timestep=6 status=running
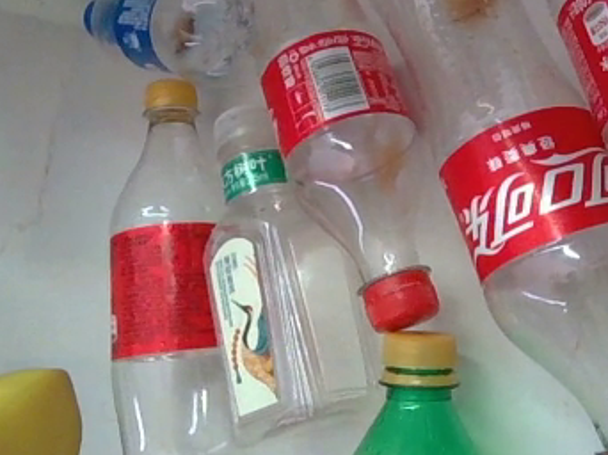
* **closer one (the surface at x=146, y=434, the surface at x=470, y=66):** the surface at x=470, y=66
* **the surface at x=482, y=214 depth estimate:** 23.5 cm
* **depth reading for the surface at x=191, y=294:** 36.0 cm
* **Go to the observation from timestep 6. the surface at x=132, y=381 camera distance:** 36.1 cm
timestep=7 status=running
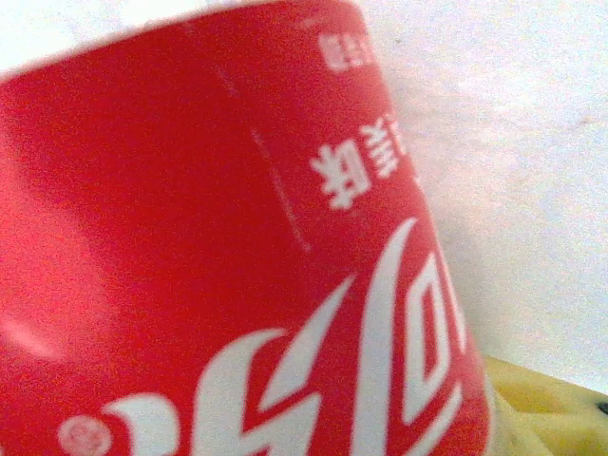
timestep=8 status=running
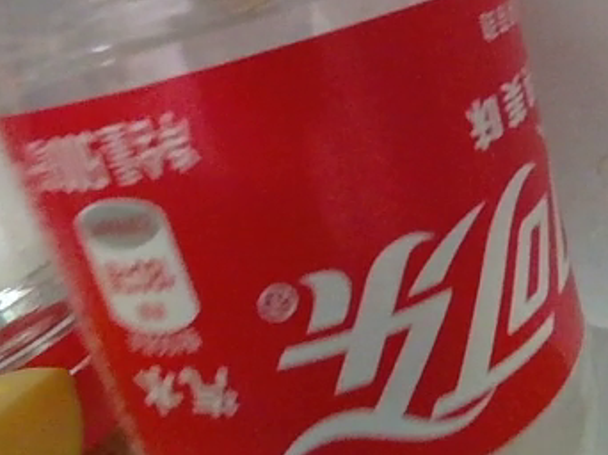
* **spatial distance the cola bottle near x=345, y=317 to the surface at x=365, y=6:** 2.7 cm
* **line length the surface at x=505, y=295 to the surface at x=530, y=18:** 5.5 cm
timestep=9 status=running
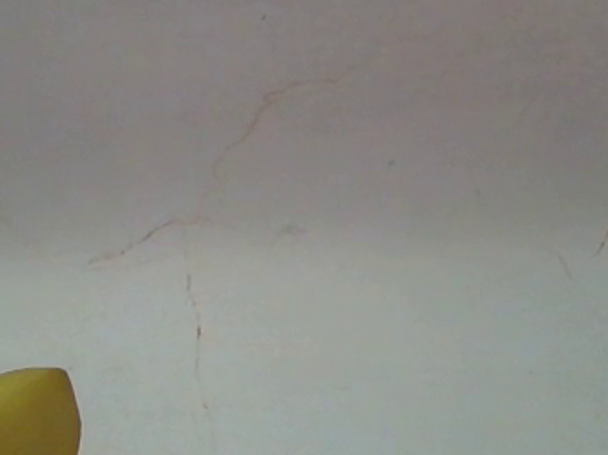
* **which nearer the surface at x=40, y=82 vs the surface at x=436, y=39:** the surface at x=436, y=39
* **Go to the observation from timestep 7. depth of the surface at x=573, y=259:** 8.5 cm
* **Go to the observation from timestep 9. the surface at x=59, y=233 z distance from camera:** 24.1 cm
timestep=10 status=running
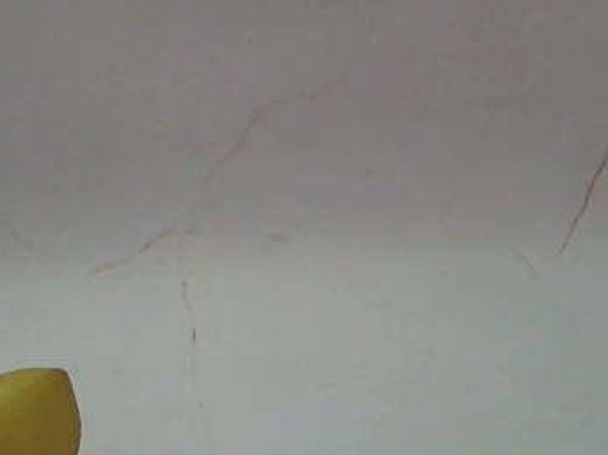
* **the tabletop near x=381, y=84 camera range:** 20.7 cm
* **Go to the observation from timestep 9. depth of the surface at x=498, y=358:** 18.9 cm
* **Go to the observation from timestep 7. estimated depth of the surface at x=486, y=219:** 8.4 cm
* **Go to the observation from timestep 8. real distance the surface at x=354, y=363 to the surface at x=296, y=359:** 0.5 cm
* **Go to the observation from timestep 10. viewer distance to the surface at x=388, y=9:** 20.4 cm
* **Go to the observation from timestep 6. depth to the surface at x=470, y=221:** 24.1 cm
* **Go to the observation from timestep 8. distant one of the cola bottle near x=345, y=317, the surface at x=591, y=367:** the surface at x=591, y=367
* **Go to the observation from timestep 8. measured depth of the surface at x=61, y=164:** 6.3 cm
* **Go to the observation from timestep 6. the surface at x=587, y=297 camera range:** 22.1 cm
